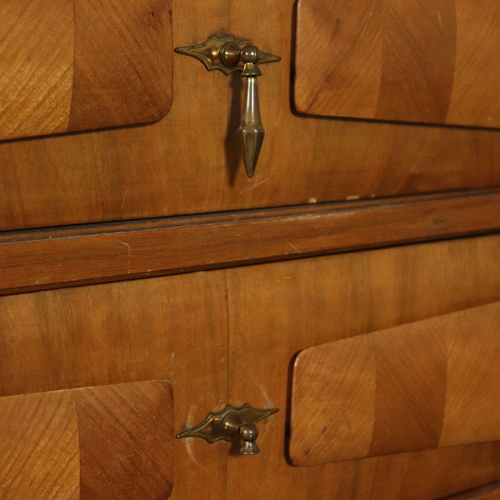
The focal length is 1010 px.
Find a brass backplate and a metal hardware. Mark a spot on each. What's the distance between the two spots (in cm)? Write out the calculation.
Brass backplate: at (214, 53), depth ~ 53.3 cm
Metal hardware: at (245, 63), depth ~ 52.0 cm
Difference across the image ~ 1.8 cm
Depth difference = 53.3 - 52.0 = 1.3 cm
Straight-line distance = sqrt(difference across the image**2 + depth difference**2) = sqrt(1.8**2 + 1.3**2) = 2.2 cm
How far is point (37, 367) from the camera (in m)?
0.525
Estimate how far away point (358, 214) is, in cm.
59.3
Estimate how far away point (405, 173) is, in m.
0.613
